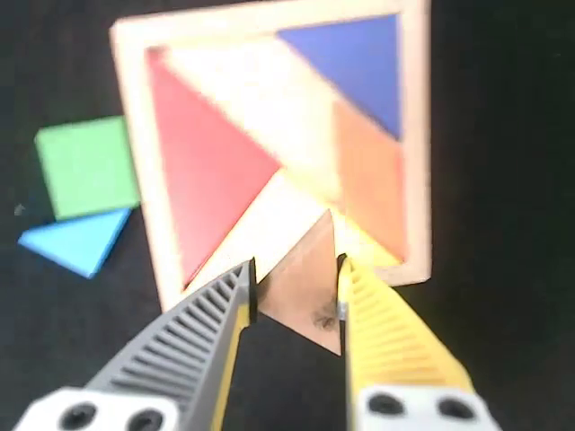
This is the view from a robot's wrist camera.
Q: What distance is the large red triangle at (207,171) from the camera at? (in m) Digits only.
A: 0.174
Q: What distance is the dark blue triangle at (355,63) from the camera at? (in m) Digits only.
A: 0.164
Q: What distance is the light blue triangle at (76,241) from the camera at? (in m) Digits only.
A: 0.177
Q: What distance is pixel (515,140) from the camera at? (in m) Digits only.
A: 0.177
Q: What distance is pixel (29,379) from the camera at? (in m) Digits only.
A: 0.196
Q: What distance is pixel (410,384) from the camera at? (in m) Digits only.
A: 0.081
